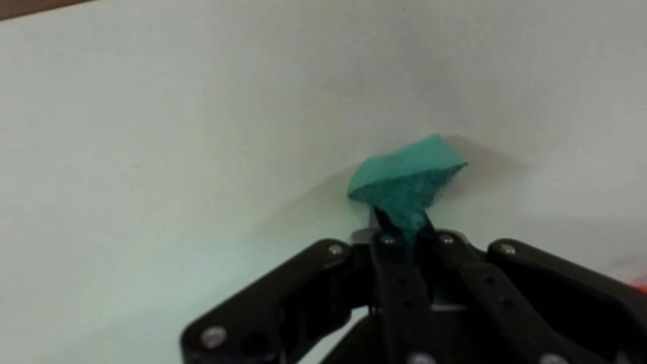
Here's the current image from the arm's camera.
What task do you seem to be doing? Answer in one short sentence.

I seem to be gripping a piece of teal sponge, either to move it or to wipe the white surface.

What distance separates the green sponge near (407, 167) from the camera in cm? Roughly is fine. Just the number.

15

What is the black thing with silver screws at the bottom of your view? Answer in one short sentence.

It is my gripper.

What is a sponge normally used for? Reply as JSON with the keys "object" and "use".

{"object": "sponge", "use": "wiping and cleaning surfaces"}

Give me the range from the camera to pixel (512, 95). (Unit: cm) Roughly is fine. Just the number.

17

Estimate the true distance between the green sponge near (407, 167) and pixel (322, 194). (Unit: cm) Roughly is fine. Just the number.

4

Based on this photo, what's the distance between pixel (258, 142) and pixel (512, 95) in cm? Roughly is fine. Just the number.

12

